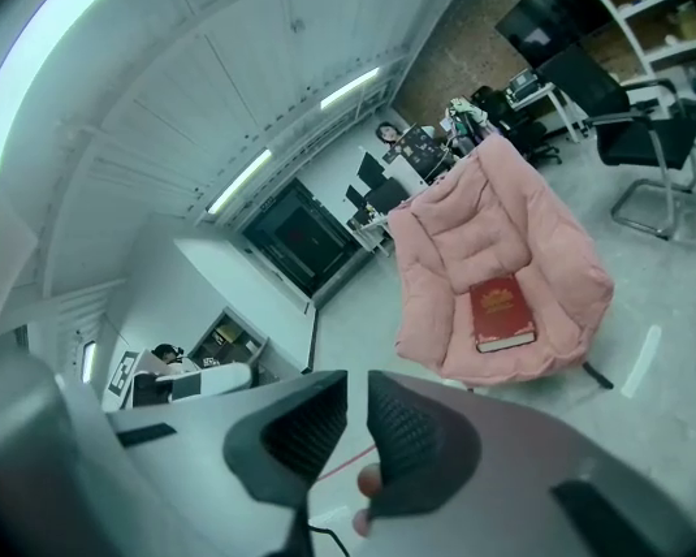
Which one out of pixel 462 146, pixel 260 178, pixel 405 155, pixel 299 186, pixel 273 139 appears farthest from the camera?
pixel 299 186

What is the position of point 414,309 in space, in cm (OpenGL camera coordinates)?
(22.0, -10.3, -62.7)

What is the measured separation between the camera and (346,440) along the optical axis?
1053 millimetres

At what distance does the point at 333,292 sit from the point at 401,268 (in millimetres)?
3364

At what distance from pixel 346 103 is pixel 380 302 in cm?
346.7

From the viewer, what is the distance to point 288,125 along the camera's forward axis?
7.391 feet

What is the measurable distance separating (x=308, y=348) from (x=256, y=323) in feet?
2.698

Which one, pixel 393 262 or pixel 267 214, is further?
pixel 267 214

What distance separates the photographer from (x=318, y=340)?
111.68 inches

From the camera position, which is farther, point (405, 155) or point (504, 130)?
point (504, 130)

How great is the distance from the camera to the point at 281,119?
87.61 inches

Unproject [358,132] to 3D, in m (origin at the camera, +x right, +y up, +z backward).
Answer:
(0.193, 3.179, -3.642)

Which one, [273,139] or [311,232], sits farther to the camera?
[311,232]

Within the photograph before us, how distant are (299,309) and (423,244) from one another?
3054 mm

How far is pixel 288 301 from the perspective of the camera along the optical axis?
334.6 cm

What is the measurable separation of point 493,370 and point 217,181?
3.320 m

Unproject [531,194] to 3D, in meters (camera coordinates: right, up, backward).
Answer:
(0.537, 0.244, -0.412)

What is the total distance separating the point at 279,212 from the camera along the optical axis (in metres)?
3.947

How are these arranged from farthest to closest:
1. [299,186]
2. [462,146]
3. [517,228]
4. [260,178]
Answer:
[299,186], [260,178], [462,146], [517,228]

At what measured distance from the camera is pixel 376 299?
2519 millimetres

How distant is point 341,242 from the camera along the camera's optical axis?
13.524 feet

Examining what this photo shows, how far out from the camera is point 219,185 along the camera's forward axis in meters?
2.324

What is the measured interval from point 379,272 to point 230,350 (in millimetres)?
2436
